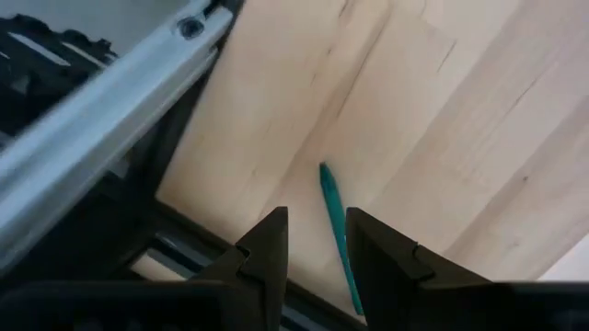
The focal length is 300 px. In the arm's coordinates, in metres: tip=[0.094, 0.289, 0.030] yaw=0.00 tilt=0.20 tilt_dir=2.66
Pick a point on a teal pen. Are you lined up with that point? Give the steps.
Teal pen: at (336, 233)
Where the gripper would land: (327, 184)
Error right in the picture: about 0.005 m
Error up in the picture: about -0.026 m
Picture right, in the arm's axes = (cos(yaw), sin(yaw)) = (cos(0.00), sin(0.00)) = (1.000, 0.000)
Picture up, in the arm's axes = (-sin(yaw), cos(yaw)) = (0.000, 1.000)
Move = error right * picture right + error up * picture up = 0.005 * (1.000, 0.000) + (-0.026) * (0.000, 1.000) = (0.005, -0.026) m
New position = tip + move = (0.094, 0.289) + (0.005, -0.026) = (0.099, 0.263) m
Distance to move = sqrt(0.005^2 + (-0.026)^2) = 0.026 m
Lined up (within 0.02 m)? 0.026 >= 0.02, so no
